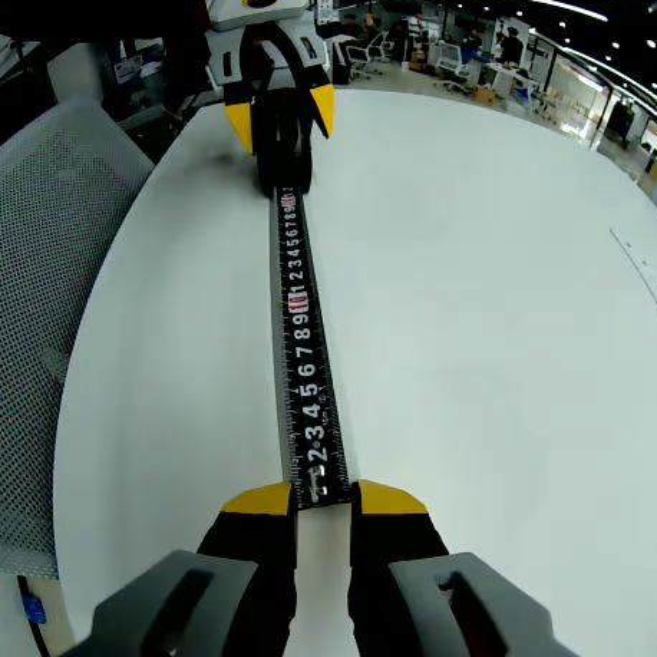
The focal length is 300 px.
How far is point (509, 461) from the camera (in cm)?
12.9
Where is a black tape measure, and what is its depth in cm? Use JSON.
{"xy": [310, 421], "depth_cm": 12.9}
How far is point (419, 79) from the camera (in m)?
2.670
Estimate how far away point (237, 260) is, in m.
0.196
